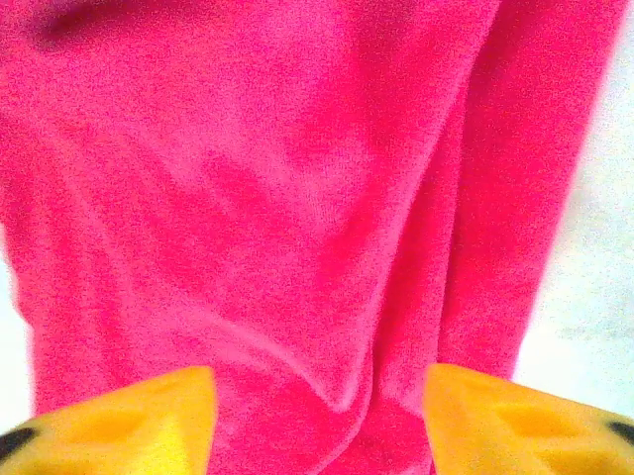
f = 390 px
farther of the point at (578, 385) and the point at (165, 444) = The point at (578, 385).
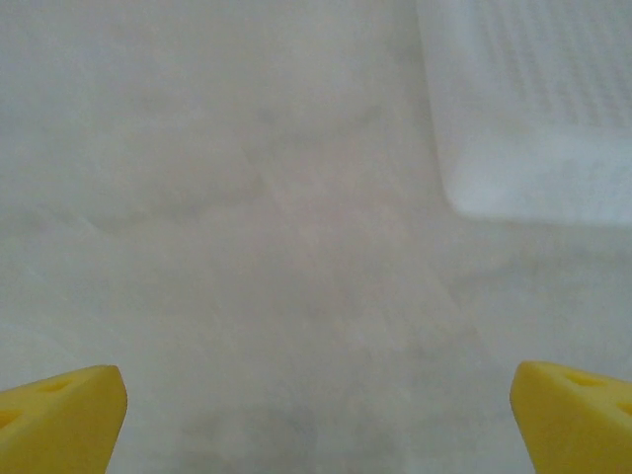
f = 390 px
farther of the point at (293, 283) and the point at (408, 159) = The point at (408, 159).
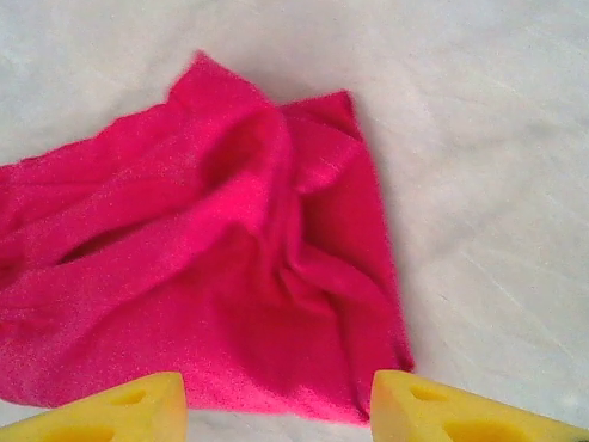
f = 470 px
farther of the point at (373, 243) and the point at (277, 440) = The point at (277, 440).
